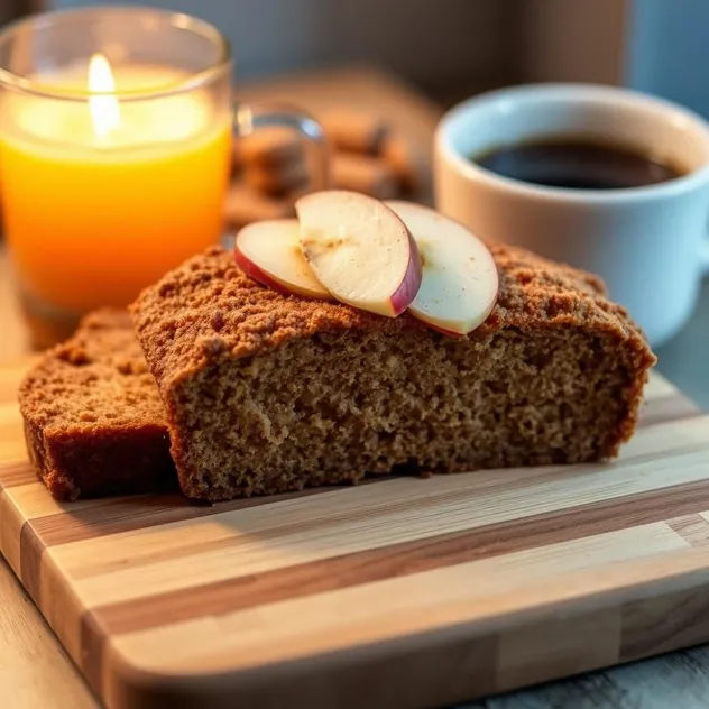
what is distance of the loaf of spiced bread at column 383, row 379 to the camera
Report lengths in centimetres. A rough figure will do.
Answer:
55 centimetres.
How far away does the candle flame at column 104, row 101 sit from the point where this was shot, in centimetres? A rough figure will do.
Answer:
61 centimetres.
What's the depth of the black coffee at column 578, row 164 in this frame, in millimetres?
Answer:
663 millimetres.
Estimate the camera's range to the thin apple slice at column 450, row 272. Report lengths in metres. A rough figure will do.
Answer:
0.55 metres.
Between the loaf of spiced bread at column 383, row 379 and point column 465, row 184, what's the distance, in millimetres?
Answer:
104 millimetres.
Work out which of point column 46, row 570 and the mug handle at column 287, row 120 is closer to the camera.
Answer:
Point column 46, row 570.
